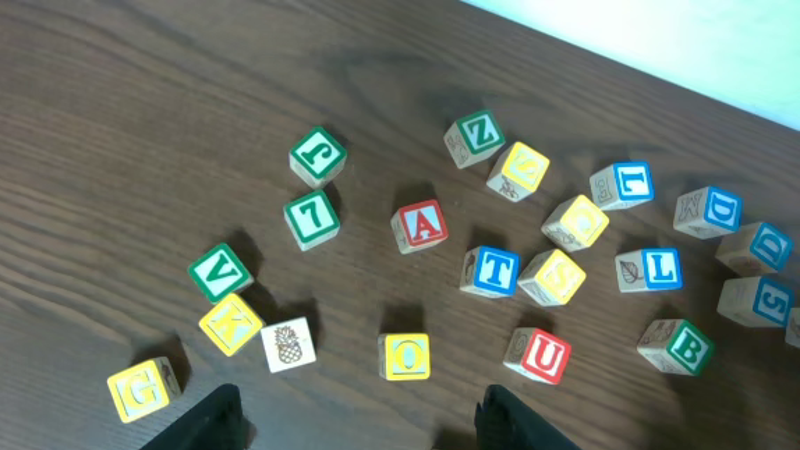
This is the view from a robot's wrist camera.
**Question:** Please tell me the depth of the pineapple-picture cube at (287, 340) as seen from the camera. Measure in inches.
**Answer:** Roughly 12 in from the viewpoint.

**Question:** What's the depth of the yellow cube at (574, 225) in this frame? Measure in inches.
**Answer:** I'd estimate 13 in.

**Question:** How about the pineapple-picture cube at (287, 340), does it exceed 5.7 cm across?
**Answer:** No.

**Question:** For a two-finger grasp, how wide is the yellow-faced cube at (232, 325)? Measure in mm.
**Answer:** Looks like 30 mm.

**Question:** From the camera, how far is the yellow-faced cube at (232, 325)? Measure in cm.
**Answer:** Roughly 29 cm from the viewpoint.

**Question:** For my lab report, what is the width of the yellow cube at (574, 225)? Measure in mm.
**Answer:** Approximately 37 mm.

